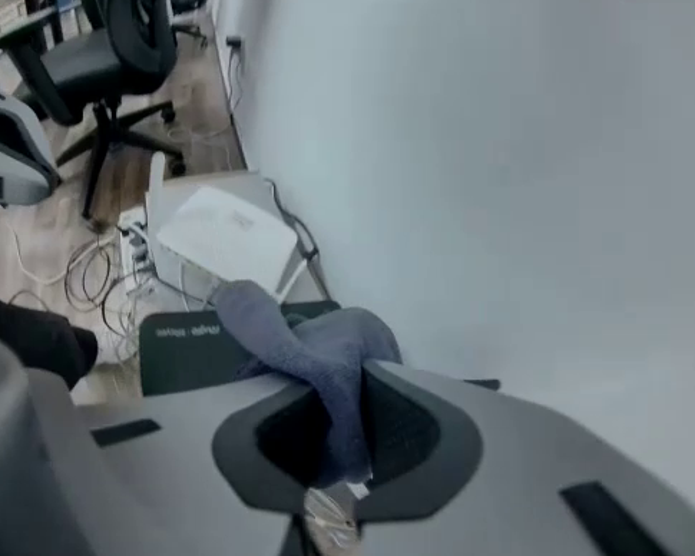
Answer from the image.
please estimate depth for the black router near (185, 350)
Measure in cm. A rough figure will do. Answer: 20 cm
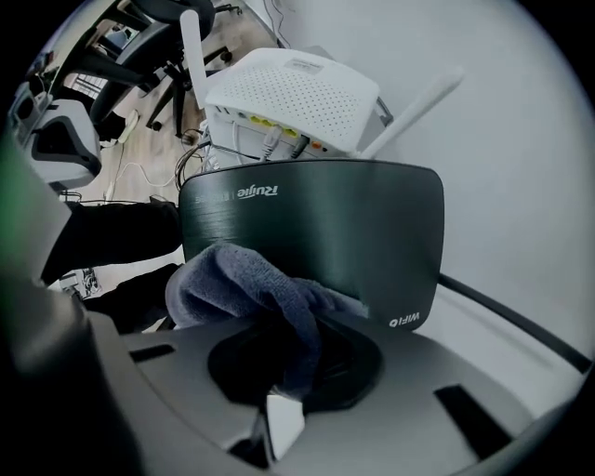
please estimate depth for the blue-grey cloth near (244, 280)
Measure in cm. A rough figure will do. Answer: 8 cm
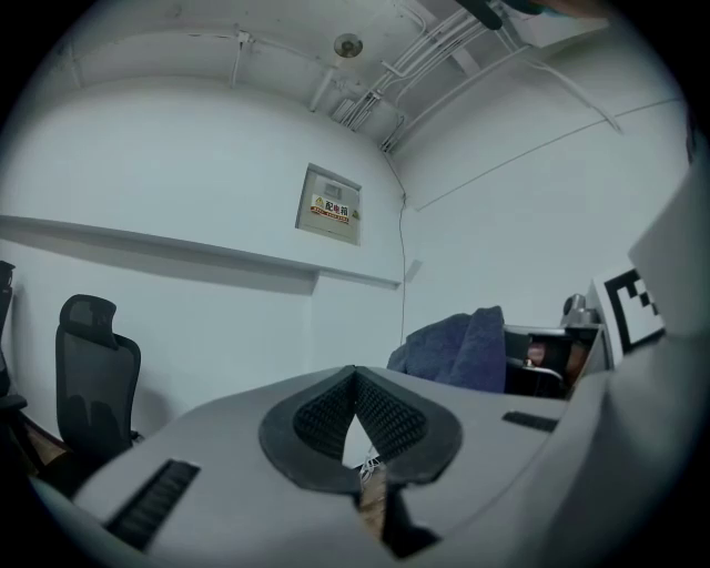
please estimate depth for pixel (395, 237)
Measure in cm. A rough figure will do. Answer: 140 cm
